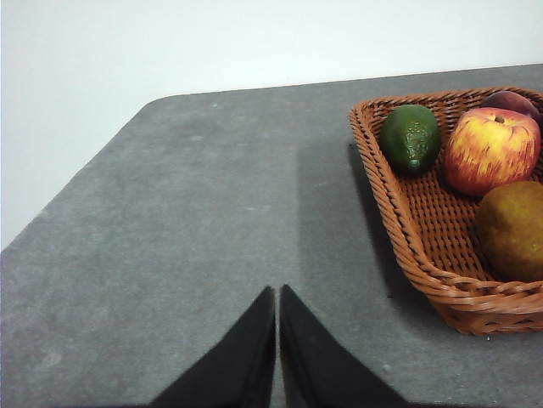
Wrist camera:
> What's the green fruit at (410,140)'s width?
55 mm wide.
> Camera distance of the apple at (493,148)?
About 295 mm from the camera.
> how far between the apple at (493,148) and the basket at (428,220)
About 72 mm.
